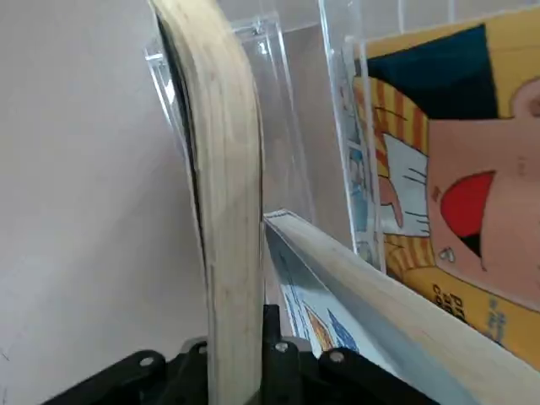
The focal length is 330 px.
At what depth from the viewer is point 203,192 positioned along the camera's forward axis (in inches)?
2.77

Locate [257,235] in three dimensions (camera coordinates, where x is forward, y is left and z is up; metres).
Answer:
(0.076, 0.003, -0.007)

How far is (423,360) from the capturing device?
112 millimetres

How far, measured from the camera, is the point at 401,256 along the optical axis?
0.519 ft

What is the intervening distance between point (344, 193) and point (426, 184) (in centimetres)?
23.5

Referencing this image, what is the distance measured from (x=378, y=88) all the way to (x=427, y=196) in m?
0.048

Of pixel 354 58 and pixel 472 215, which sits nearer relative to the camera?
pixel 472 215

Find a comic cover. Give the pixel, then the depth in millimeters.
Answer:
[447, 169], 116 millimeters

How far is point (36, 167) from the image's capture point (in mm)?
304

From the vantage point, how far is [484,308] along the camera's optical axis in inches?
4.63

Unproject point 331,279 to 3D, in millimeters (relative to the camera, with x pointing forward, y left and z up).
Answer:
(167, -31, -39)

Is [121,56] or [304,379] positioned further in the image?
[121,56]

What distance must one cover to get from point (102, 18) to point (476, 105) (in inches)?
11.74

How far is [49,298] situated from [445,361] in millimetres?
388

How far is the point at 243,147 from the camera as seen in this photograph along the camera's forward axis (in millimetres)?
70

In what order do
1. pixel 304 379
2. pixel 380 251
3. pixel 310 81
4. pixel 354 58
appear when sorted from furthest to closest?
pixel 310 81, pixel 380 251, pixel 354 58, pixel 304 379

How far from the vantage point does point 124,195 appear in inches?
12.89

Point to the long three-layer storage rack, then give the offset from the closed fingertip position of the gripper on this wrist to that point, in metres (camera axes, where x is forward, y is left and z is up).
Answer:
(287,126), offset (0.175, -0.025, 0.133)

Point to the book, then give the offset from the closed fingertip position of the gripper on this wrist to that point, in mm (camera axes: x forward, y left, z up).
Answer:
[224, 212], offset (-84, 2, 53)

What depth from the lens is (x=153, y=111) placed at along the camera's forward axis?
306mm
